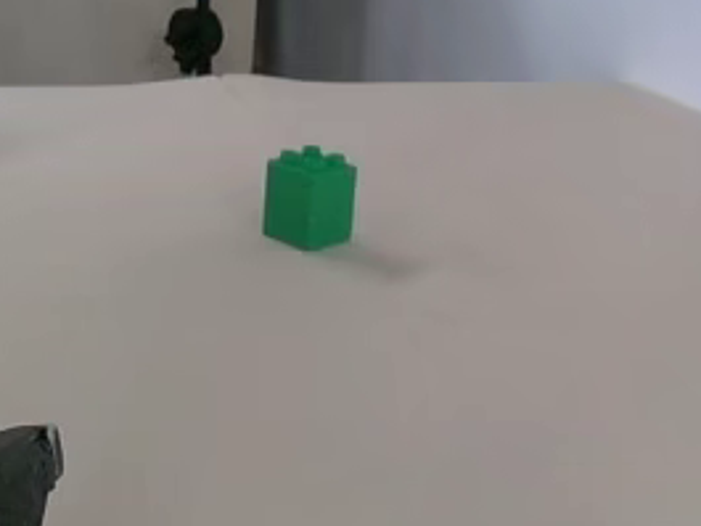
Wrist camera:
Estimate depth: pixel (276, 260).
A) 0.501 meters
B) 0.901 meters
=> A
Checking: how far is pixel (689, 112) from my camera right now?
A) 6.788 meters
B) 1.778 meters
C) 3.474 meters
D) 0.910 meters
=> D
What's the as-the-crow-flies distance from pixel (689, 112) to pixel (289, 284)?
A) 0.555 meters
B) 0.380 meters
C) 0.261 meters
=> A
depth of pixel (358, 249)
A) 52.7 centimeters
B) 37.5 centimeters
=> A
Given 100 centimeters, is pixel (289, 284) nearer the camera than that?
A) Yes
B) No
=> A
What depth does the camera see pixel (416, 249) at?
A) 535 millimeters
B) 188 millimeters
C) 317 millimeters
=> A
